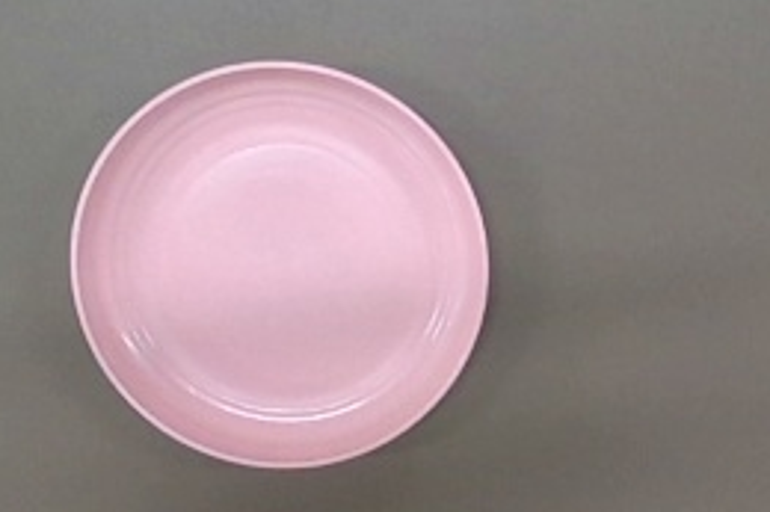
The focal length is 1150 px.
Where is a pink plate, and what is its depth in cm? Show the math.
Position in the image: (279, 238)
Endpoints: (72, 264), (487, 264)
Span in the image = 487 - 72 = 415 px
True span ~ 19.7 cm
Distance = focal length * true span / span in the image = 1150 * 19.7 / 415 = 54.6 cm
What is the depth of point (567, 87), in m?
0.557
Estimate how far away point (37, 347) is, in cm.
57.5
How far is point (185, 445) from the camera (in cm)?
59.3
